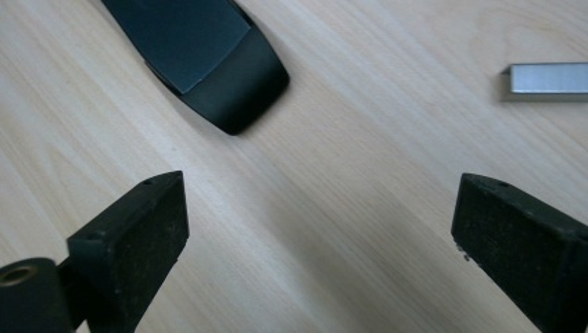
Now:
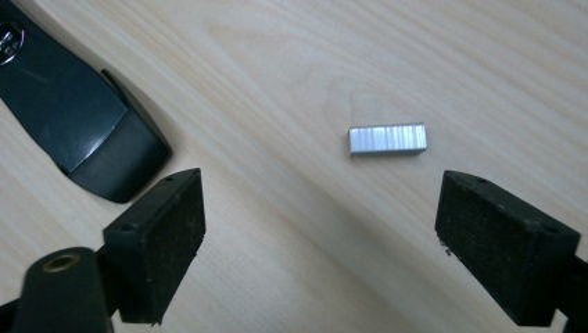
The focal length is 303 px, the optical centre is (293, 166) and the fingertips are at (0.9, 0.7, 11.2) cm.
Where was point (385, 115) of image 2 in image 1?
[548, 54]
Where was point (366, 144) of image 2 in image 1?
[534, 85]
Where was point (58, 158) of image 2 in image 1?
[170, 78]
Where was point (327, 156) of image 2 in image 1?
[472, 97]
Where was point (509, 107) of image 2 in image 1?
out of view
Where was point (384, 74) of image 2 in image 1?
[551, 6]
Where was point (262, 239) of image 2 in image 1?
[391, 186]
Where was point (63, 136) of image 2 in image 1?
[176, 56]
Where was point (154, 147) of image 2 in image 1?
[272, 75]
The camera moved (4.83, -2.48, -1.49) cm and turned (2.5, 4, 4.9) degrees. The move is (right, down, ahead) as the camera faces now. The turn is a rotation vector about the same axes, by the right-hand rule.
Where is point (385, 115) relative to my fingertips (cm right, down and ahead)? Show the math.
Match in image 1: (548, 54)
Lens distortion: small
With the camera's turn undone = (548, 54) rotated by (-2.5, -4, -4.9) degrees = (501, 55)
Shift in x = 501 - 385 = 116 px
Pixels from centre = 501 - 293 = 208 px
Depth = (focal length * move right - pixels from centre * move ahead) / shift = (303 * 4.83 - 208 * (-1.49)) / 116 = (1463.49 - (-309.92)) / 116 = 1773.41 / 116 = 15.3 cm
Right of the camera = (x - centre x) * depth / focal length = (385 - 293) * 15.3 / 303 = 4.6 cm
Down from the camera = (y - centre y) * depth / focal length = (115 - 166) * 15.3 / 303 = -2.6 cm
From the fingertips = (right, down, depth) - fingertips = (4.6, -2.6, 15.3) - (0.9, 0.7, 11.2) = (3.7, -3.3, 4.1) cm
Is that point where the fingertips would close? no
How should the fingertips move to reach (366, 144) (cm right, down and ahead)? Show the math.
Match in image 1: (534, 85)
Lens distortion: small
With the camera's turn undone = (534, 85) rotated by (-2.5, -4, -4.9) degrees = (492, 85)
Shift in x = 492 - 366 = 126 px
Pixels from centre = 492 - 293 = 199 px
Depth = (focal length * move right - pixels from centre * move ahead) / shift = (303 * 4.83 - 199 * (-1.49)) / 126 = (1463.49 - (-296.51)) / 126 = 1760 / 126 = 14.0 cm
Right of the camera = (x - centre x) * depth / focal length = (366 - 293) * 14.0 / 303 = 3.4 cm
Down from the camera = (y - centre y) * depth / focal length = (144 - 166) * 14.0 / 303 = -1.0 cm
From the fingertips = (right, down, depth) - fingertips = (3.4, -1.0, 14.0) - (0.9, 0.7, 11.2) = (2.5, -1.7, 2.8) cm
Is that point where the fingertips would close? no
